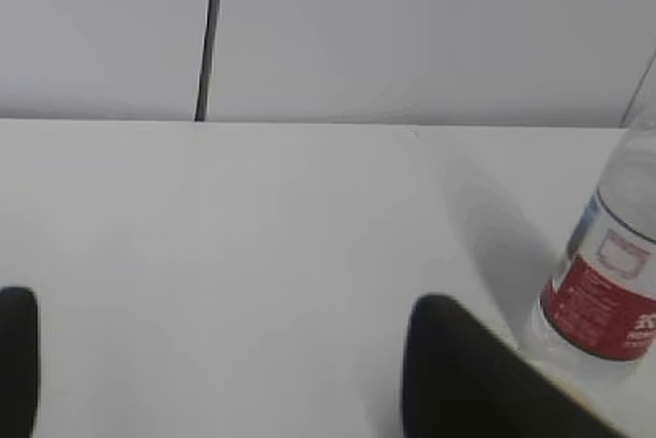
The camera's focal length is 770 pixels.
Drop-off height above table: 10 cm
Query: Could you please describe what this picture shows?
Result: A clear plastic bottle with a red and white label stands on a white surface, with dark gripper fingers in the foreground.
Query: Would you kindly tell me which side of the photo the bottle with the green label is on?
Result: The right, but its label is red and white.
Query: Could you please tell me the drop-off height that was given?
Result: 10 cm
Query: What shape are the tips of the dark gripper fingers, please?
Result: The tips of the gripper fingers are rounded.
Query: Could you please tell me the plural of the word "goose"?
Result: Geese
Query: How far are the tips of the gripper jaws from the bottle at 641,244, in mm?
Result: 343 millimeters.
